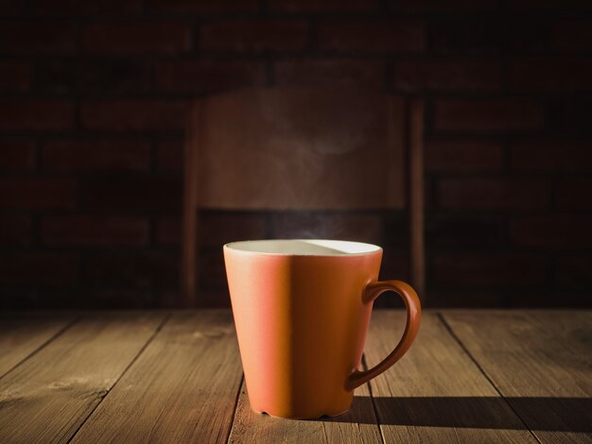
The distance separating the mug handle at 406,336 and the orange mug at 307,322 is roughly 0.060 meters.
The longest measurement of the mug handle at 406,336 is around 0.072 meters.
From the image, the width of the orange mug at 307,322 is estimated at 0.107 meters.
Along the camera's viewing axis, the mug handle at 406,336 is 0.552 meters out.
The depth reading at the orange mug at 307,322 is 0.549 meters.
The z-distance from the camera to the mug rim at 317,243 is 0.632 meters.
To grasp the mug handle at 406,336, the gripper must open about 0.039 meters.
